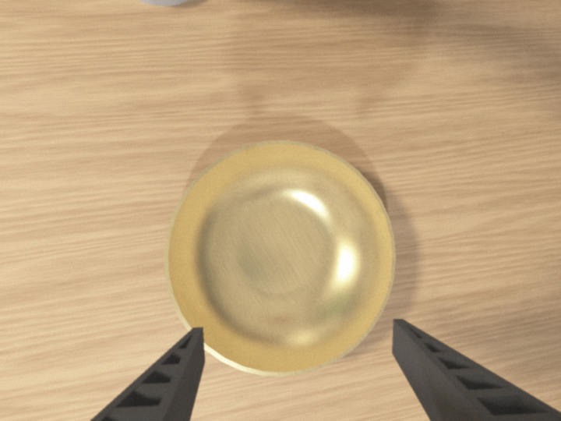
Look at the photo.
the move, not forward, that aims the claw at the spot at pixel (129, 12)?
13.2 centimetres to the left, 18.9 centimetres up
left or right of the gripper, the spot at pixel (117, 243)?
left
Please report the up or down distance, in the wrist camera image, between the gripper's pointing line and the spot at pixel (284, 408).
15.3 centimetres down
